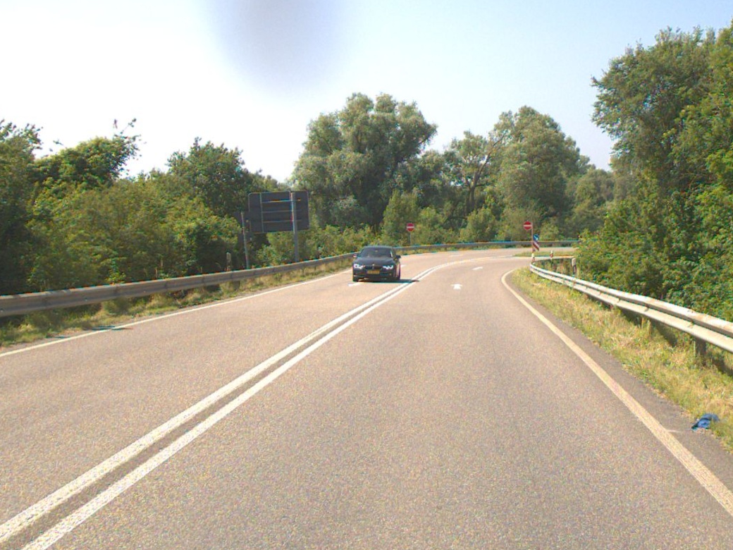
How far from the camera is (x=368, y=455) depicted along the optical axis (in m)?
8.51

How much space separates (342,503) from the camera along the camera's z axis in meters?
6.82

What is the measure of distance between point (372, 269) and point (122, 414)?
3688 centimetres

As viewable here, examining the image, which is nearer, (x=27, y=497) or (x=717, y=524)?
(x=717, y=524)

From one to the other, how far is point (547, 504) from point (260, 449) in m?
2.66

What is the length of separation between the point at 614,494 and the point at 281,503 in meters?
2.06

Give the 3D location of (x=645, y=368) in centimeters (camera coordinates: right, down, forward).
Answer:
(328, 105, 1320)

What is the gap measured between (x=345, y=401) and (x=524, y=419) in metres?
2.00

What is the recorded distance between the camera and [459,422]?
9905 mm

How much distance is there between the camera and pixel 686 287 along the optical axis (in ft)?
130

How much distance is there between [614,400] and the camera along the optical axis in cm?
1121

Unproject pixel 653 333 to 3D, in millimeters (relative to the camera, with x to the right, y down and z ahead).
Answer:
(4702, 913, 18323)

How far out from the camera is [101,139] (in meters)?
49.8

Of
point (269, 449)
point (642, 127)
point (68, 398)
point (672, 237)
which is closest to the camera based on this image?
point (269, 449)

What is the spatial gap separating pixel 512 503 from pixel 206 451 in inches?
108

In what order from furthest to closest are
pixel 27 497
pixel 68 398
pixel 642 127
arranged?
pixel 642 127
pixel 68 398
pixel 27 497

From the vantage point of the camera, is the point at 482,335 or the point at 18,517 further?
the point at 482,335

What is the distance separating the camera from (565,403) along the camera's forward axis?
11111mm

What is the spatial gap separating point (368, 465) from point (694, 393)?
14.4 feet

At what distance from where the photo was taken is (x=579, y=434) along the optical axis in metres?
9.27

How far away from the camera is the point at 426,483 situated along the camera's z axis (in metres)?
7.38

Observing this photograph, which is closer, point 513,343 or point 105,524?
point 105,524

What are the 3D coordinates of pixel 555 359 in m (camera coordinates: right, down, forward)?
(2.53, 1.09, 15.14)
